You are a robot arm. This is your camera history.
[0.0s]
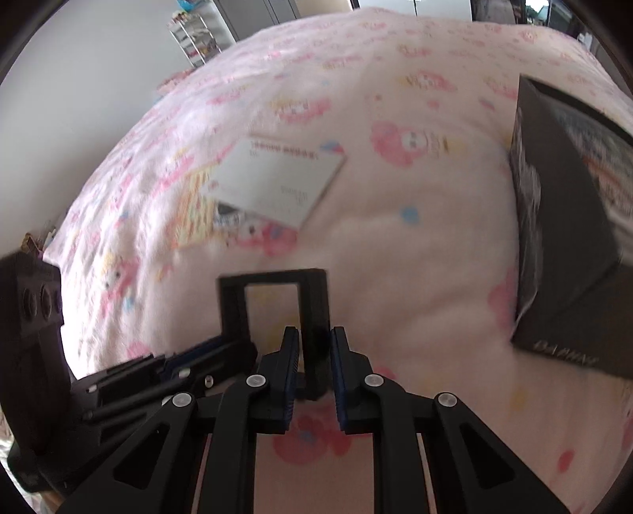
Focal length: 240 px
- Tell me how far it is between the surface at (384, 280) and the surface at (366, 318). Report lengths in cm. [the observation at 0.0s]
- ~2.8 cm
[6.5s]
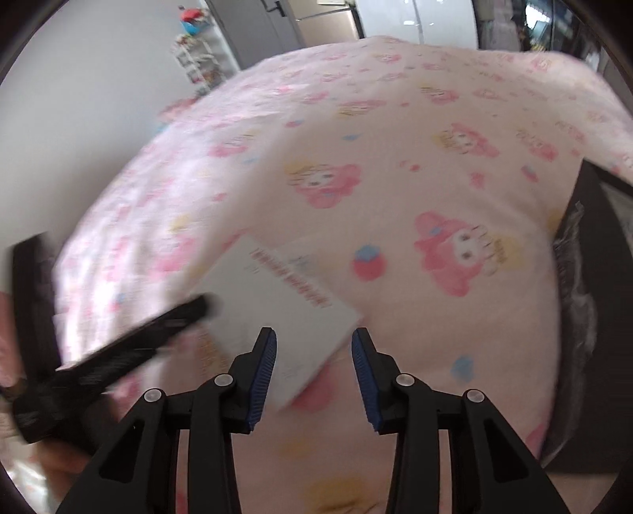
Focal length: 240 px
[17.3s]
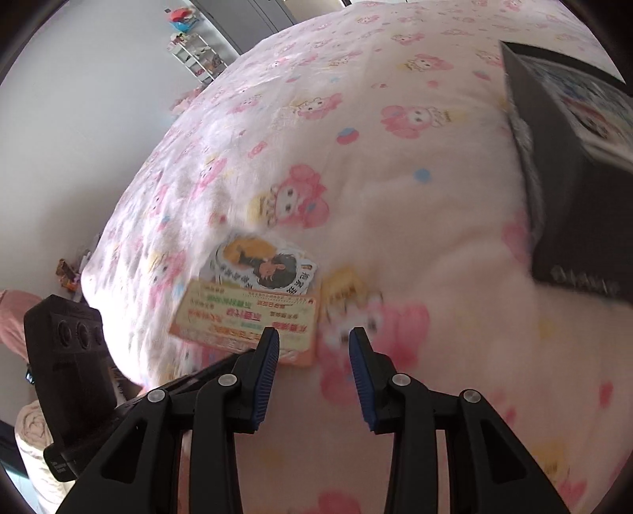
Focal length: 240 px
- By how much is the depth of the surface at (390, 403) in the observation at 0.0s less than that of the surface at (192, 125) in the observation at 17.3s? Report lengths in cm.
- 53.6 cm
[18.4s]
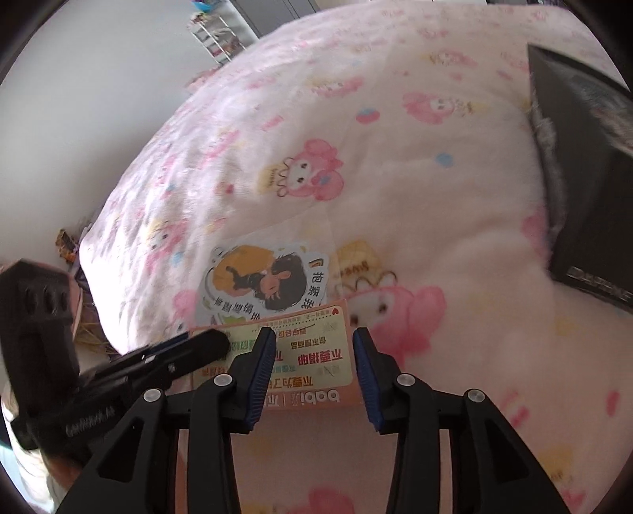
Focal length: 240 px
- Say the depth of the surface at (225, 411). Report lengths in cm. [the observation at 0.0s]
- ~6.1 cm
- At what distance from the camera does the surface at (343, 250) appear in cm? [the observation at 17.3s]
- ~19.1 cm
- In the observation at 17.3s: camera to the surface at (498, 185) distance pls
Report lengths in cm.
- ~15.3 cm
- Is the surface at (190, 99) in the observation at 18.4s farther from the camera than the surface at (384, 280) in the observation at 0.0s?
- yes
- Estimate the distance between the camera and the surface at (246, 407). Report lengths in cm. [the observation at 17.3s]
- ~6.2 cm
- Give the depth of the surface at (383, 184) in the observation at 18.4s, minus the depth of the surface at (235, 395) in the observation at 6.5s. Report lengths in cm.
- 10.9 cm
